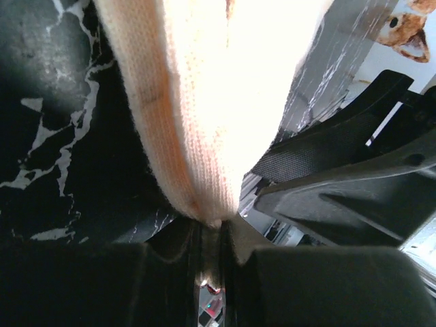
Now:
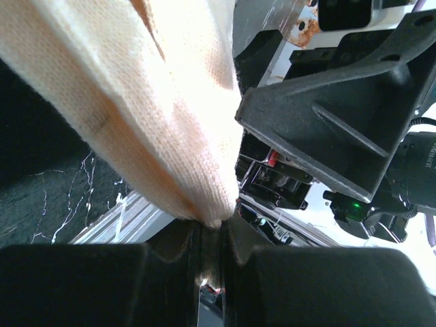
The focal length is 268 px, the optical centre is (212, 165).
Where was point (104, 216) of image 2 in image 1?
hidden
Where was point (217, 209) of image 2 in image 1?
moved
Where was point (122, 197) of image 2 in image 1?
hidden
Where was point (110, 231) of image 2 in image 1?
hidden
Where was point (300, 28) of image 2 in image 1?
[392, 25]
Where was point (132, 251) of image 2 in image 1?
on the gripper
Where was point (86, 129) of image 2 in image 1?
moved
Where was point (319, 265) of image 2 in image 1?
on the gripper
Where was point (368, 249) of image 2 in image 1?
on the gripper
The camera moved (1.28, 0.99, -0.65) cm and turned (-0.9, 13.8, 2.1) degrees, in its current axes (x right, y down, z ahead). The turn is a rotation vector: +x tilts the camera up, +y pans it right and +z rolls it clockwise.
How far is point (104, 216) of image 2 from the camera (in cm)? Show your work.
Same point in image 1: hidden, so can't triangulate
Depth ~ 19.6 cm
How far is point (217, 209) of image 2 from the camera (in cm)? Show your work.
Same point in image 1: it moved, so can't triangulate
Depth ~ 10.1 cm
